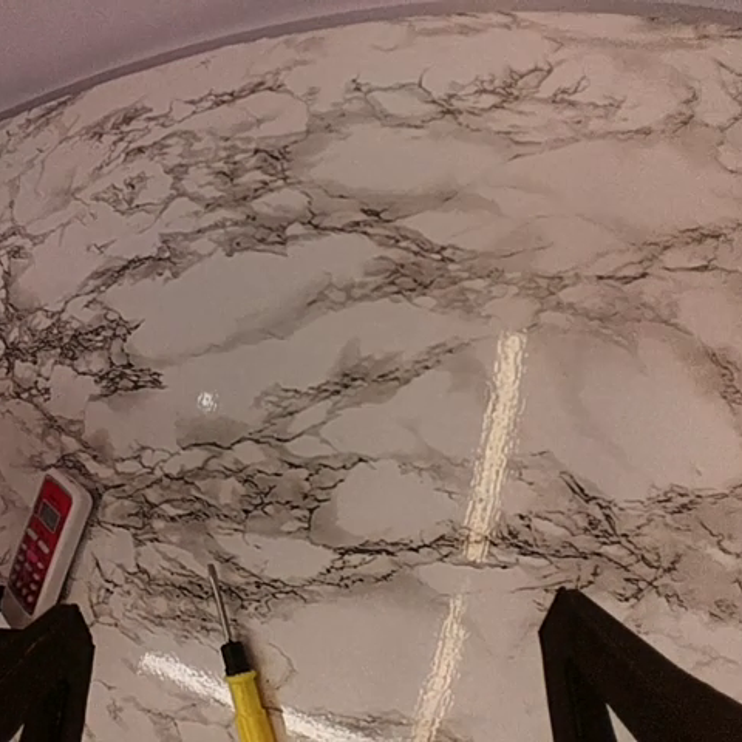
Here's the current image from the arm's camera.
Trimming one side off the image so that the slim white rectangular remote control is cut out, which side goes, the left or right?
left
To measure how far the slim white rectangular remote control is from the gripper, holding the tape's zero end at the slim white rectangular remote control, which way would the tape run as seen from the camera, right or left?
right
